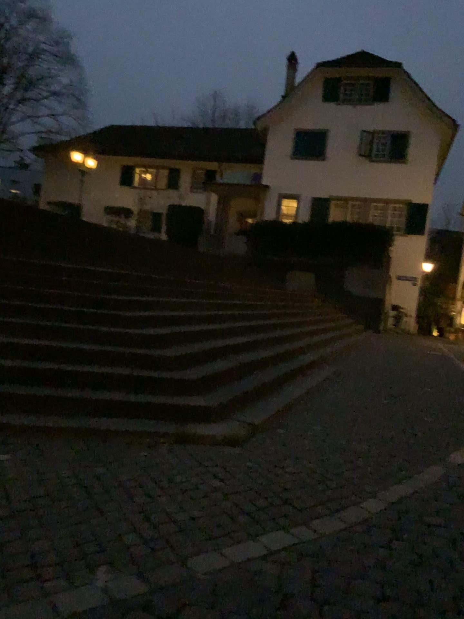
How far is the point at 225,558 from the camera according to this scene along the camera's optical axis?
250 cm

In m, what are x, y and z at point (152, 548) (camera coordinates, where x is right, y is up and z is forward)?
(-0.38, -1.20, 2.51)

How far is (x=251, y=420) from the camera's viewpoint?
14.8 feet

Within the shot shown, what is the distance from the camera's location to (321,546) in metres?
2.72

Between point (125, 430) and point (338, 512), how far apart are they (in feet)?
5.64

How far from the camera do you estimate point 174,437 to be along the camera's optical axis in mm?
4004

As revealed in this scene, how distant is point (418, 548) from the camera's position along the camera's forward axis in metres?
2.76

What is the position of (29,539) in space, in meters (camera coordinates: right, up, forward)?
(-0.96, -1.13, 2.45)

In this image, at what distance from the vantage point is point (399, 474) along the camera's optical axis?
12.8 feet

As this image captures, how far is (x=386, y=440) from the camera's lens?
4.64 metres

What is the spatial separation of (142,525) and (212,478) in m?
0.76

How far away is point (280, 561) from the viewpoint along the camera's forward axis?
8.31 ft

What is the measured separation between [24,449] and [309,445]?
7.25 feet

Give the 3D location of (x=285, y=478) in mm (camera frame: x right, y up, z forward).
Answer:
(372, -1212, 3553)

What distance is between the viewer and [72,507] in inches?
110
